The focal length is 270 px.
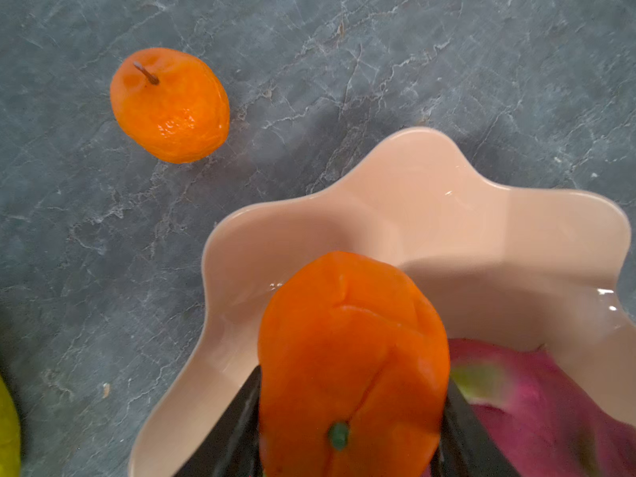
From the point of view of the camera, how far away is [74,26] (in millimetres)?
197

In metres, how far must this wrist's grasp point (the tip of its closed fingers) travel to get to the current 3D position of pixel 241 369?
0.075

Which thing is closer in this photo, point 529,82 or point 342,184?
point 342,184

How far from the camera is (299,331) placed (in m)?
0.075

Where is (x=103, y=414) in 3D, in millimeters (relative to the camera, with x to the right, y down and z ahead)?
(-136, 106, 190)

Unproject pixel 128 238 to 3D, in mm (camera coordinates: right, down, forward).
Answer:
(-125, -1, 192)

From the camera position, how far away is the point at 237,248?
12.5 centimetres

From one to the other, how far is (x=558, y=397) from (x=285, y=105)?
20.9 centimetres

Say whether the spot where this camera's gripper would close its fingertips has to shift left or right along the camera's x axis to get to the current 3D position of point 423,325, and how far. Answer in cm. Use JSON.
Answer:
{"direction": "right", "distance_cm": 2.2}

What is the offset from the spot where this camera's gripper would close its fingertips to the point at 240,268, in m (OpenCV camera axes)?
(-0.045, -0.035, 0.035)

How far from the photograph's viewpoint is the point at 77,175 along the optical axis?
0.195 m

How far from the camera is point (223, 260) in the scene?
0.410 feet

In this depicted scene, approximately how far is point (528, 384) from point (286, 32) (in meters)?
0.237

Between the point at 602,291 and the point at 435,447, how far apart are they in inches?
5.17

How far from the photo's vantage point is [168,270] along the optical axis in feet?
0.623

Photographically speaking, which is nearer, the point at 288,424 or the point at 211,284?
the point at 288,424

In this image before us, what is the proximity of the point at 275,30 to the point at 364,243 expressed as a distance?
0.514ft

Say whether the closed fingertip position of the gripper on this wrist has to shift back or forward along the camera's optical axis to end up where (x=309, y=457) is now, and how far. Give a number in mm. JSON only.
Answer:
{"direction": "back", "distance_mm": 24}

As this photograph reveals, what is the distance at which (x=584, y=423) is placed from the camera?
0.299 ft

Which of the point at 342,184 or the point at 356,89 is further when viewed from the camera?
the point at 356,89

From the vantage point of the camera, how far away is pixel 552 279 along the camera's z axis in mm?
138

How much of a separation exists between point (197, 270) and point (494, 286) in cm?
19.4

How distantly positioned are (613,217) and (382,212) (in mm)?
107

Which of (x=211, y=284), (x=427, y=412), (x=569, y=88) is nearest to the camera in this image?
(x=427, y=412)

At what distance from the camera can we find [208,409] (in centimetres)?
13.8

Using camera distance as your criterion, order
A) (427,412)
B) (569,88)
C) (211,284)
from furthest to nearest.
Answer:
1. (569,88)
2. (211,284)
3. (427,412)

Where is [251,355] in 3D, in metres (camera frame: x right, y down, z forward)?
(-0.035, 0.059, 0.150)
